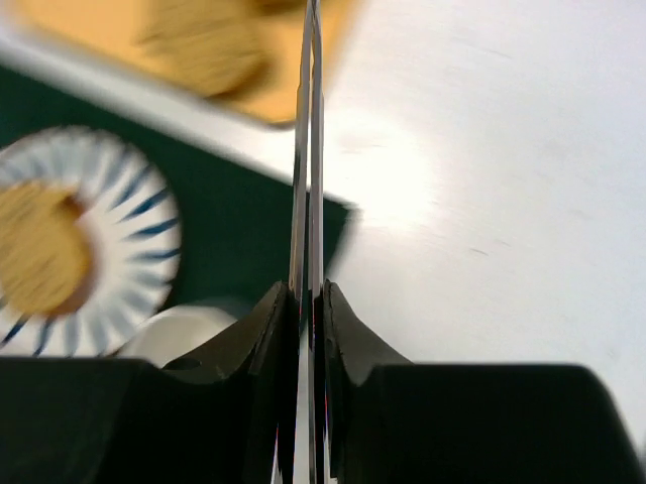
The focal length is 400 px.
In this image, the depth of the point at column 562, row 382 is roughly 0.033 metres.
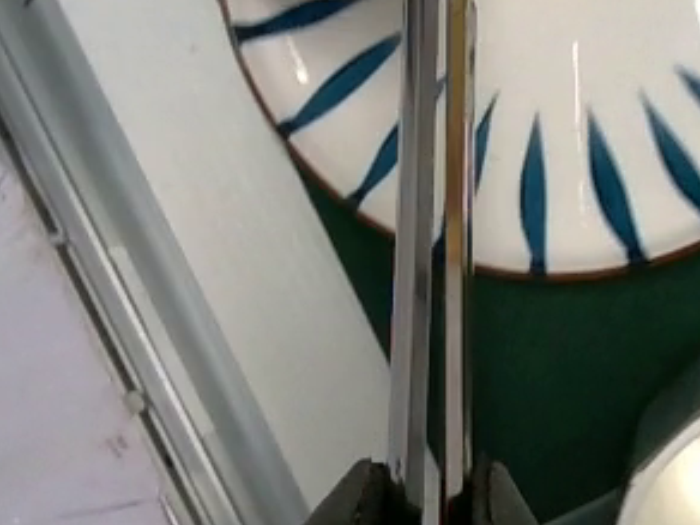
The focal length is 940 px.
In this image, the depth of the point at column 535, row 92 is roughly 0.285 metres.
